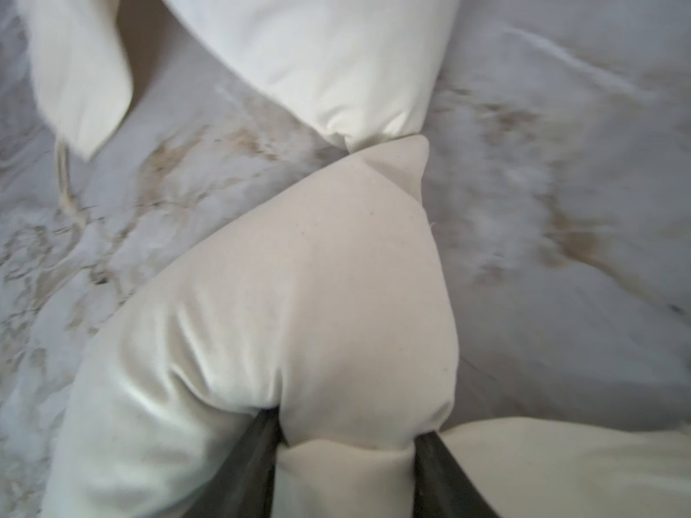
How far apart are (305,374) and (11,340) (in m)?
0.28

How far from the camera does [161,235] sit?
0.594 ft

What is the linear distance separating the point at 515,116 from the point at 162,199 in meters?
0.20

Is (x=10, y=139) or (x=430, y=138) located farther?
(x=10, y=139)

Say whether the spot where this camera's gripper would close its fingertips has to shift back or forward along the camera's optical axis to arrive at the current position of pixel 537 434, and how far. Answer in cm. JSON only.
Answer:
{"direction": "forward", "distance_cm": 3.1}

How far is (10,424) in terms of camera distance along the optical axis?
0.698 feet

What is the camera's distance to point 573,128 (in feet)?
0.42

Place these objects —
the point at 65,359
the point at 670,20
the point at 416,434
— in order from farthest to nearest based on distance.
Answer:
the point at 65,359 > the point at 670,20 > the point at 416,434

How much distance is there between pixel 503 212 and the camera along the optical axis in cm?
13.4

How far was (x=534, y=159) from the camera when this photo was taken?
13.1cm

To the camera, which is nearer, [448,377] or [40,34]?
[448,377]

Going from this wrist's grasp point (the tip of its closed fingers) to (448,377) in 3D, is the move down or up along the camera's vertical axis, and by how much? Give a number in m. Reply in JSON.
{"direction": "up", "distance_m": 0.019}

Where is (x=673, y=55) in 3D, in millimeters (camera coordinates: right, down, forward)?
(134, -77, 120)

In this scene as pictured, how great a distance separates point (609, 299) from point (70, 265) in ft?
1.03

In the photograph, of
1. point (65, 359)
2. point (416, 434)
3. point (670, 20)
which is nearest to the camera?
point (416, 434)

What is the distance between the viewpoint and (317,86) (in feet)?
0.38

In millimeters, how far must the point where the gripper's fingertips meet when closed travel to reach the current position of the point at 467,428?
70

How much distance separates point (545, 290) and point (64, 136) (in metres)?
0.31

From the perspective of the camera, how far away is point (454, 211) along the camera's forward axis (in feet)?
0.46

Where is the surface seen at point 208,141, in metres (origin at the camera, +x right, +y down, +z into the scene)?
(-0.083, -0.066, 0.173)

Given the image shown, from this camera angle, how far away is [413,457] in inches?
3.06

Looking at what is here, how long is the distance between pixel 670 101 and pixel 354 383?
16.4cm

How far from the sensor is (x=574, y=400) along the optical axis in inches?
4.96

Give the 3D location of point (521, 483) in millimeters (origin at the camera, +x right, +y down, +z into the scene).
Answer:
(74, 88, 124)

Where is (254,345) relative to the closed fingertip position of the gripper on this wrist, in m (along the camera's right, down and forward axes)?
(-0.025, -0.028, -0.015)
